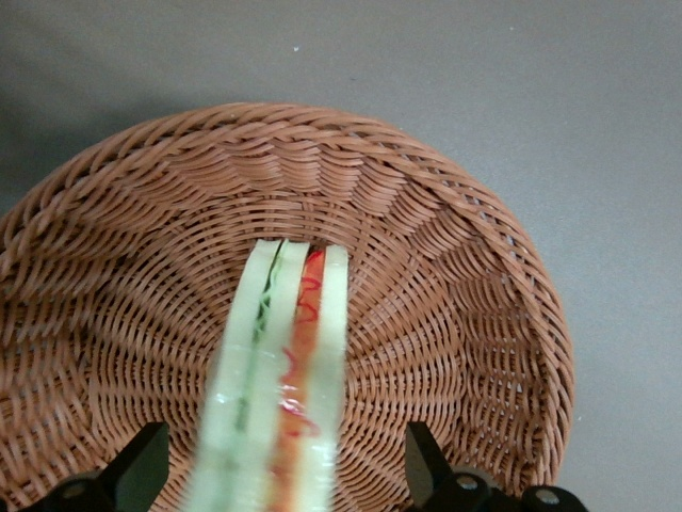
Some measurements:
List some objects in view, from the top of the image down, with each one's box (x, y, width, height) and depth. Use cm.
brown wicker basket: [0, 103, 573, 408]; 20.7 cm
wrapped sandwich: [184, 241, 163, 271]; 15.8 cm

